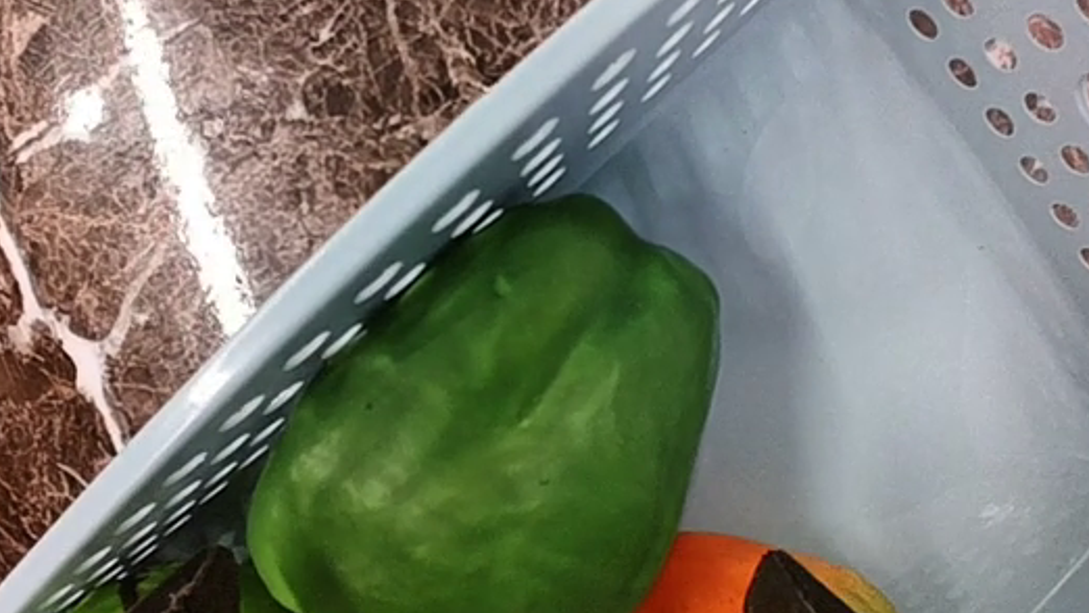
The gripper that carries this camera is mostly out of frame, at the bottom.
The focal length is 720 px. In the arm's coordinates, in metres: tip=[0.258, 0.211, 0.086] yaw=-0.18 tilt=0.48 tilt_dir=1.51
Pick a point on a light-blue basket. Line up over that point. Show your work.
Light-blue basket: pixel (939, 418)
Where the gripper would land: (497, 576)
Offset right in the image: about 0.111 m
Offset up in the image: about 0.006 m
Image right, in the arm's axes = (cos(yaw), sin(yaw)) = (cos(-0.18), sin(-0.18)) = (0.984, -0.179)
Image up, in the arm's axes = (-sin(yaw), cos(yaw)) = (0.179, 0.984)
Move = offset right * image right + offset up * image up = 0.111 * (0.984, -0.179) + 0.006 * (0.179, 0.984) = (0.110, -0.014) m
Target = tip + move = (0.258, 0.211) + (0.110, -0.014) = (0.368, 0.197) m
Distance to move = sqrt(0.110^2 + (-0.014)^2) = 0.111 m
Already lined up (within 0.02 m)? 0.111 >= 0.02, so no
